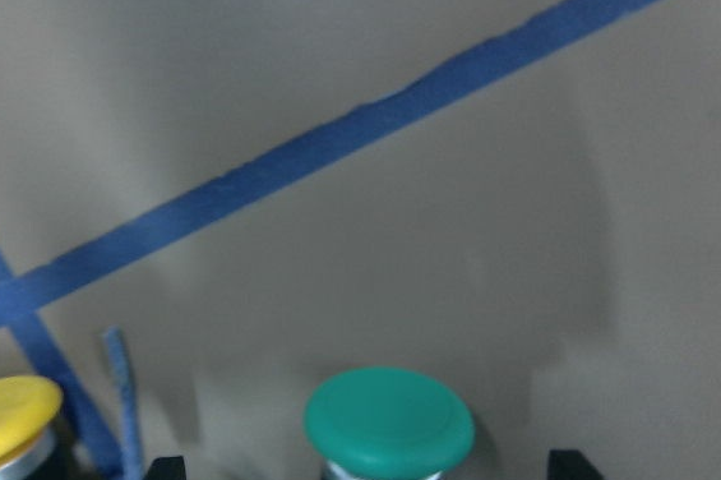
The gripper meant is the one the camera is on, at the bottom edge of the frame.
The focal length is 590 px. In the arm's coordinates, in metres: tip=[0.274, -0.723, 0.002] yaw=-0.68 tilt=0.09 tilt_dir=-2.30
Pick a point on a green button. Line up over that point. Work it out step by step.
Green button: at (396, 428)
Spot straight below the gripper: (362, 467)
Error right in the picture ≈ 0.006 m
Error up in the picture ≈ 0.023 m
Picture right, in the arm's axes = (cos(yaw), sin(yaw)) = (cos(-0.68), sin(-0.68)) = (0.778, -0.629)
Picture up, in the arm's axes = (-sin(yaw), cos(yaw)) = (0.629, 0.778)
Move = error right · picture right + error up · picture up = 0.006 · (0.778, -0.629) + 0.023 · (0.629, 0.778) = (0.019, 0.014) m
New position = tip + move = (0.274, -0.723) + (0.019, 0.014) = (0.293, -0.709) m
Distance to move = √(0.019² + 0.014²) = 0.024 m
Lined up before the move (within 0.02 m)? 0.024 ≥ 0.02, so no
